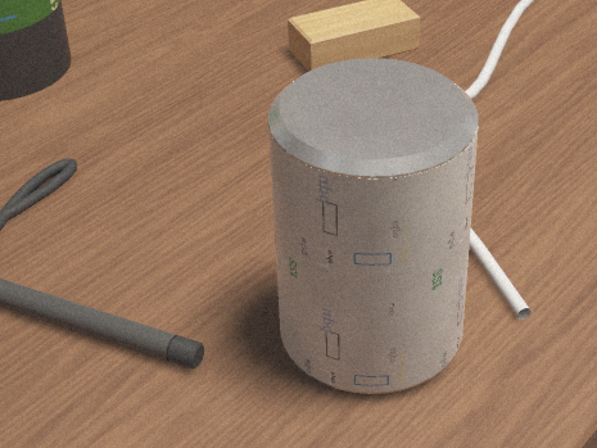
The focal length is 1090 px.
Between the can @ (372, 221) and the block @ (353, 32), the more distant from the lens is the block.
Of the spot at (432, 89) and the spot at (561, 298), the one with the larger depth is the spot at (561, 298).
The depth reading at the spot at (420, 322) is 39.8 cm.
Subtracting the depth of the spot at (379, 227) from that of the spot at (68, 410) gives 5.6 cm.
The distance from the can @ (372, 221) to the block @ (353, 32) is 26.1 cm.
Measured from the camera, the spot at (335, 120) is 37.2 cm away.
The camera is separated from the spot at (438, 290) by 39.3 cm.
